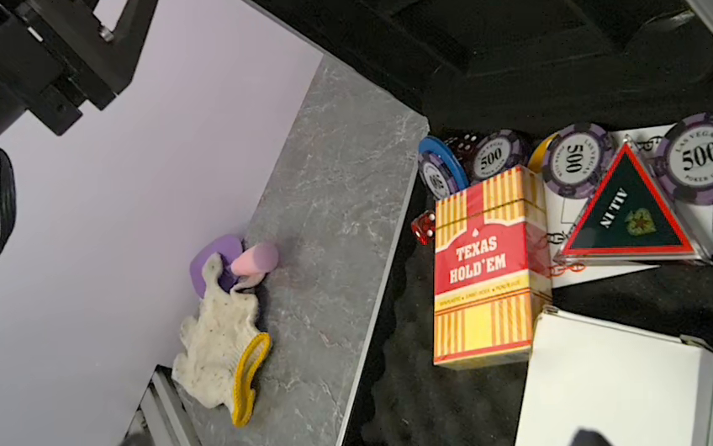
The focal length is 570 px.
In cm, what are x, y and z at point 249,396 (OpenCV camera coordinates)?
(-9.1, 13.4, 50.3)

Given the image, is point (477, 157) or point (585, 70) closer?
point (585, 70)

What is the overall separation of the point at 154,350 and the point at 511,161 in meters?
0.512

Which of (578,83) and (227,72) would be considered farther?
(227,72)

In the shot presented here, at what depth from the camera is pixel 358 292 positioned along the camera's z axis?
0.441m

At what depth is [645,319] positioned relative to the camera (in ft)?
0.846

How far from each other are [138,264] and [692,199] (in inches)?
22.01

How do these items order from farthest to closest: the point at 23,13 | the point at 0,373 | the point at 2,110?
the point at 0,373, the point at 2,110, the point at 23,13

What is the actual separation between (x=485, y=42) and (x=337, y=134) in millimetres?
237

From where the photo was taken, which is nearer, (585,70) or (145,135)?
(585,70)

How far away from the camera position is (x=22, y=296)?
23.46 inches

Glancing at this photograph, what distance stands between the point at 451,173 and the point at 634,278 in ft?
0.382

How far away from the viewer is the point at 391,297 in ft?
1.236

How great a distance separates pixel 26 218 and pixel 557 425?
54.3cm

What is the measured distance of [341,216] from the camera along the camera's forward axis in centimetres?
49.2

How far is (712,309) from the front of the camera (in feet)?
0.780

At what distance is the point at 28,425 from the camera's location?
63.1cm

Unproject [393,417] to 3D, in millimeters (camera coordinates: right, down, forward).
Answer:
(23, 105, 355)

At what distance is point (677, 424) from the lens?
21.2cm

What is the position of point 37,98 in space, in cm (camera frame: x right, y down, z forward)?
(-11.7, -4.4, 20.4)

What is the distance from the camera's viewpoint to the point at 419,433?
1.100 feet

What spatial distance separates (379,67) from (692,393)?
0.718ft

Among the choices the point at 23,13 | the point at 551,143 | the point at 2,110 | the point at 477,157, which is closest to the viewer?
the point at 23,13
